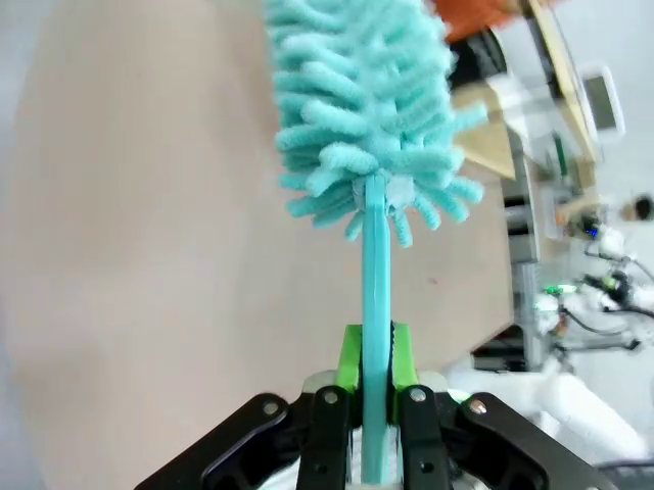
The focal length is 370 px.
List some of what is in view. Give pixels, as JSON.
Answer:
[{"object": "teal fluffy duster", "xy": [362, 112]}]

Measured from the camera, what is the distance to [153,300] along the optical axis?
1.140ft

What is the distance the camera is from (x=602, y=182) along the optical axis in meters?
2.704

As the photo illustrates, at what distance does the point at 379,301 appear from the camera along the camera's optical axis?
13.2cm

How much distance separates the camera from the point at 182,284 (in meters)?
0.371

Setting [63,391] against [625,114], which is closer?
[63,391]

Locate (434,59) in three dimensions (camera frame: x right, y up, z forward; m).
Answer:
(0.042, 0.075, 0.130)

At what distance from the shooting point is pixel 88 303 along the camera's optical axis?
29.9cm

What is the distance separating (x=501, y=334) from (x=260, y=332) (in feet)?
8.195

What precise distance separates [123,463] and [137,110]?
371 millimetres

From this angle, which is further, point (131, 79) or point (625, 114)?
point (625, 114)

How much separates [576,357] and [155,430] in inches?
112.61

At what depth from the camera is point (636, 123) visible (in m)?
2.389

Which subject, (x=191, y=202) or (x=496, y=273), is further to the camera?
(x=496, y=273)

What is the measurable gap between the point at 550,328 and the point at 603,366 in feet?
5.442

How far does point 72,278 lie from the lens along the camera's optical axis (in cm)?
29.0

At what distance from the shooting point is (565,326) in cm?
221.0

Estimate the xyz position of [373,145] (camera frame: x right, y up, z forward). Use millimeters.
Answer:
(18, 41, 140)
